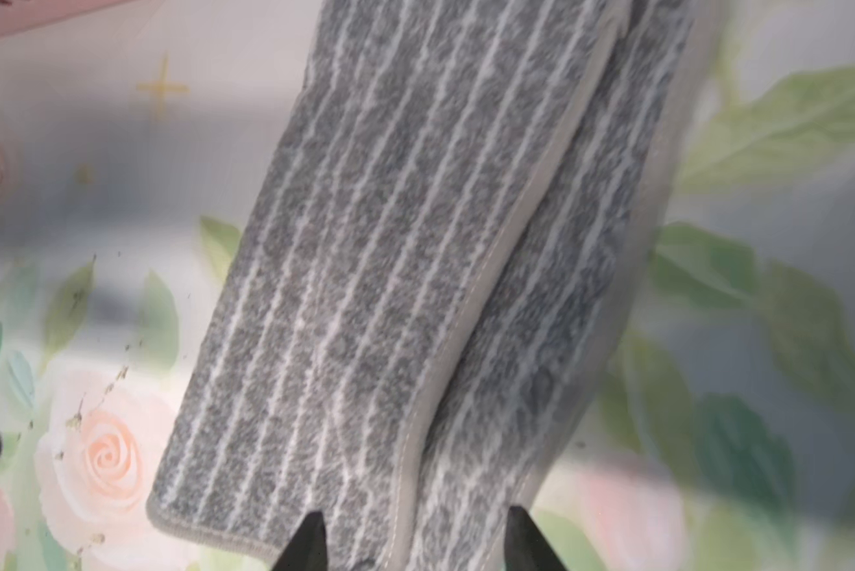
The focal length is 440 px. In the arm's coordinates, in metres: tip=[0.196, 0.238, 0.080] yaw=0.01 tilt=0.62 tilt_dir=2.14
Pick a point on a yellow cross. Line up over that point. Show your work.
Yellow cross: at (162, 87)
Spot straight below the gripper: (470, 431)
Gap right in the image: about -0.154 m
Gap up in the image: about 0.143 m
Image right, in the arm's axes = (cos(yaw), sin(yaw)) = (cos(0.01), sin(0.01)) = (1.000, 0.010)
Image up, in the arm's axes = (-sin(yaw), cos(yaw)) = (-0.010, 1.000)
Move = gap right * image right + gap up * image up = -0.154 * (1.000, 0.010) + 0.143 * (-0.010, 1.000) = (-0.155, 0.141) m
Target = tip + move = (0.196, 0.238) + (-0.155, 0.141) = (0.041, 0.379) m
Length of the move = sqrt((-0.155)^2 + 0.141^2) = 0.210 m
Lined up before the move (within 0.02 m)? 0.210 >= 0.02, so no
